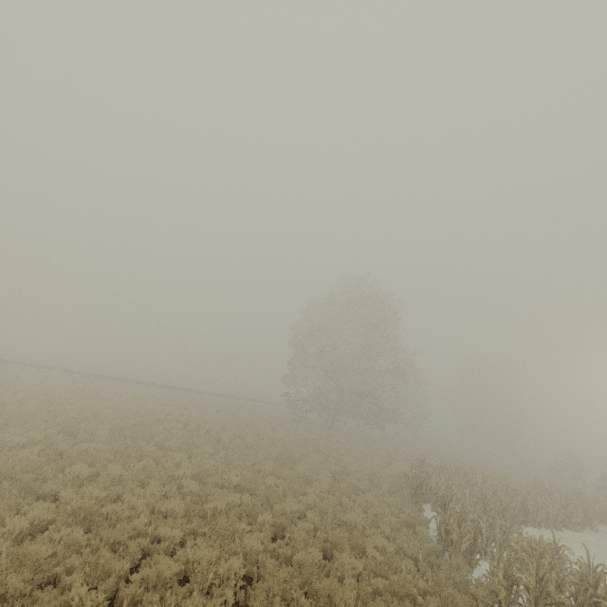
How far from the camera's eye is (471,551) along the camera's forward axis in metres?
10.2

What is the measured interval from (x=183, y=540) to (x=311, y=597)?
3716 millimetres

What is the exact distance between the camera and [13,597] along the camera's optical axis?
16.8ft

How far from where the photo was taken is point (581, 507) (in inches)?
746

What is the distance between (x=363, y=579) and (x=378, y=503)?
5833 millimetres

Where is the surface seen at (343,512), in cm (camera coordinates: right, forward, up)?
(160, 1205, -830)

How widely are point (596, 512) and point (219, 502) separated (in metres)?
25.5

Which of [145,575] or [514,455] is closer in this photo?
[145,575]

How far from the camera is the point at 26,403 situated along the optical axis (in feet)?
52.5

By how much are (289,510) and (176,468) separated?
5.24 metres

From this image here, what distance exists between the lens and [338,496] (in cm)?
1357

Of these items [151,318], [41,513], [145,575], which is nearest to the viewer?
[145,575]

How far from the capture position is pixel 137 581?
591 cm

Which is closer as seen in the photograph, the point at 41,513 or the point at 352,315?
the point at 41,513

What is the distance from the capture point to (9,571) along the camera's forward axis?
211 inches

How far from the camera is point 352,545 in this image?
9359 millimetres

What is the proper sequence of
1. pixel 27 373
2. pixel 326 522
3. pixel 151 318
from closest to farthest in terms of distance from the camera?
1. pixel 326 522
2. pixel 27 373
3. pixel 151 318

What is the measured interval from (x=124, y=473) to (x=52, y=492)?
1972 millimetres

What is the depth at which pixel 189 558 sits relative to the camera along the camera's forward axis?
7.11m

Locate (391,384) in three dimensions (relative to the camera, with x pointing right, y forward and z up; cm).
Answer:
(897, 3105, -830)

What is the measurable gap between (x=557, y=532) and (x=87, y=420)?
2658 cm

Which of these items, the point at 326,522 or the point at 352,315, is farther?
the point at 352,315
